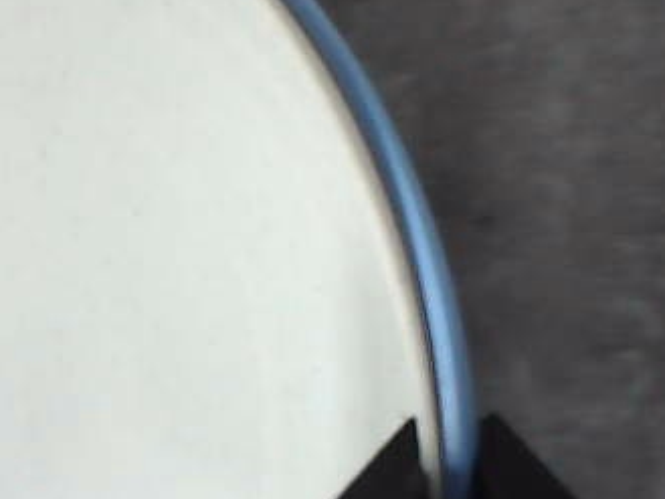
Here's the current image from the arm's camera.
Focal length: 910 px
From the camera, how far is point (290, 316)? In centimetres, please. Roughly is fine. 14
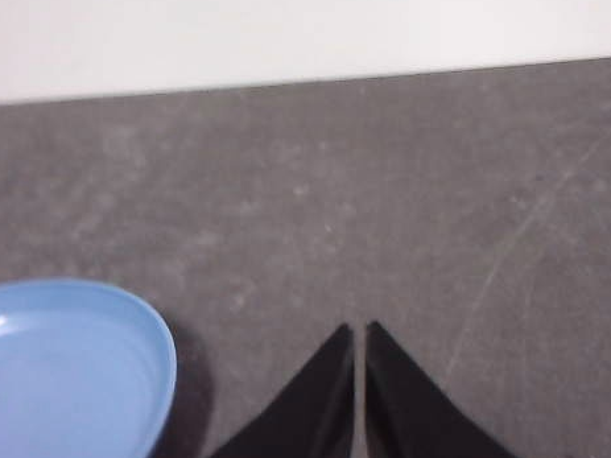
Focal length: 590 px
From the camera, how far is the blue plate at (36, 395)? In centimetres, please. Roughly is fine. 31
